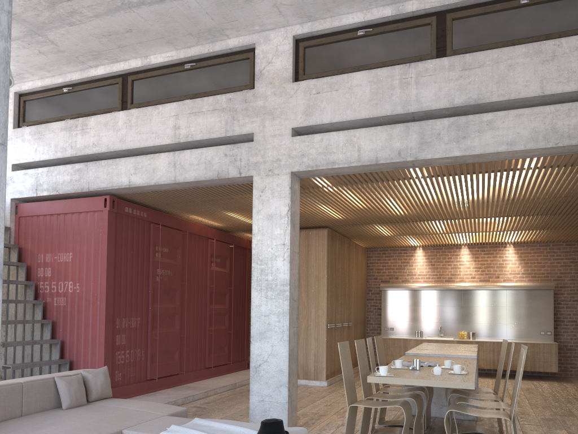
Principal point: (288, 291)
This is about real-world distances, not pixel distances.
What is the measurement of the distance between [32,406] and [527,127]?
5817 millimetres

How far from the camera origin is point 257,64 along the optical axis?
21.1ft

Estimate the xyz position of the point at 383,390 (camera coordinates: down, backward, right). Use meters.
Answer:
(1.23, -6.17, 1.18)

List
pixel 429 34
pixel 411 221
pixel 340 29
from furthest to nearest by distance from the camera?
pixel 411 221
pixel 340 29
pixel 429 34

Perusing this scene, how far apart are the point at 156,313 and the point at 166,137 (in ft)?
9.84

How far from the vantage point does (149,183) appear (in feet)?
22.9

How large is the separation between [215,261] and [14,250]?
3779mm

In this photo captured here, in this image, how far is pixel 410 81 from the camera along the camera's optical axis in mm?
5706

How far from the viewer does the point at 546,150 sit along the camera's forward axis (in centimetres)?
525

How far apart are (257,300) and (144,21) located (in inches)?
149

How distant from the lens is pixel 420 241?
1224 cm

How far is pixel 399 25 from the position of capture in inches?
230

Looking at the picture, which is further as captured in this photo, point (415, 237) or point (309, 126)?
point (415, 237)

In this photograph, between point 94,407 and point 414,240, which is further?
point 414,240

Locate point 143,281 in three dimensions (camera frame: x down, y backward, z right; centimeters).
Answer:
(-17, -817, -241)

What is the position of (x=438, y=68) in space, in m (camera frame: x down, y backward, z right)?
(-2.52, -5.60, 1.69)

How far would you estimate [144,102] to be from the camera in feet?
23.6

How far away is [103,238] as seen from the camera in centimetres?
738

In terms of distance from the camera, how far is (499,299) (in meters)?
12.2

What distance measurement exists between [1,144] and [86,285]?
6567mm

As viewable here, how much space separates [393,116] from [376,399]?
3415mm

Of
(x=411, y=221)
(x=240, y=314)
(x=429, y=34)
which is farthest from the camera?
(x=240, y=314)

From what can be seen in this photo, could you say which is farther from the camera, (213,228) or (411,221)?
(213,228)
